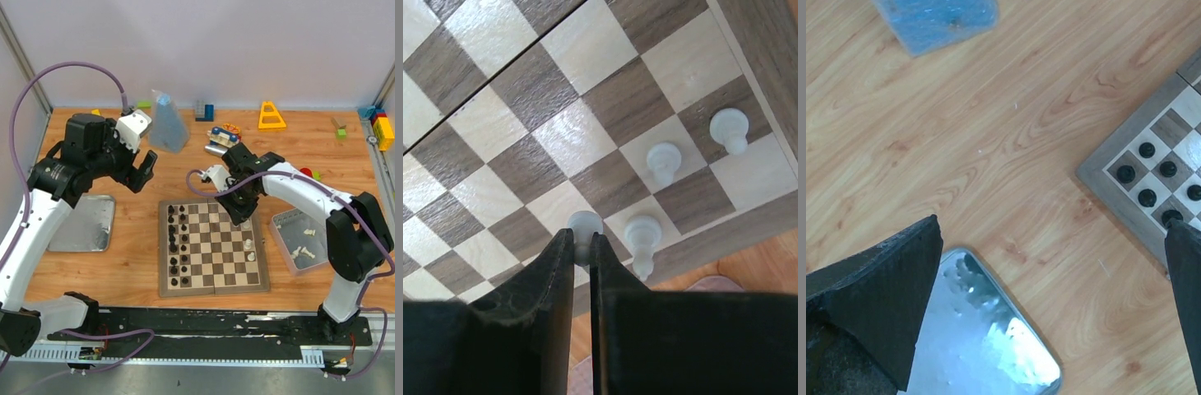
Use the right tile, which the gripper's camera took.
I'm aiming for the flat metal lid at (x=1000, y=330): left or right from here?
left
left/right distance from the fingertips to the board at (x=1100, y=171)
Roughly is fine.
5 cm right
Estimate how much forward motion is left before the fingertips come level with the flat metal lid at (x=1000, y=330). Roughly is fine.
6 cm
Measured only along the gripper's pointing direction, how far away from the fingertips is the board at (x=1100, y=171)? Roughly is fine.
17 cm
